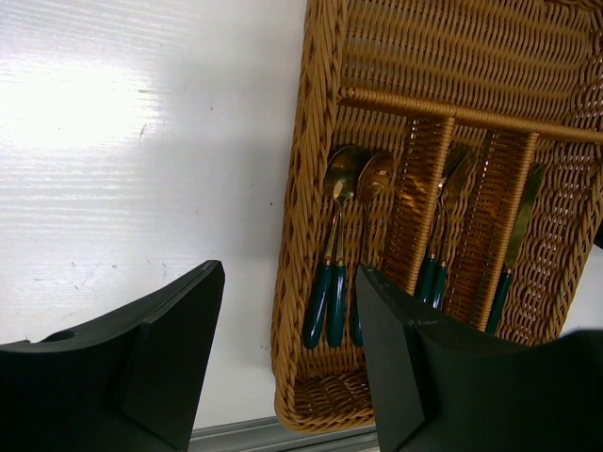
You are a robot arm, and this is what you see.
> I want to know how far the spoons near (337, 301) is from the camera. Answer in a sentence.
Along the camera's viewing axis, the spoons near (337, 301) are 328 mm out.
> Relative to the gripper, how far over to the left or right is the spoons near (337, 301)? Answer in a sentence.
Laterally, the spoons near (337, 301) lie away from the gripper tips by 37 mm to the right.
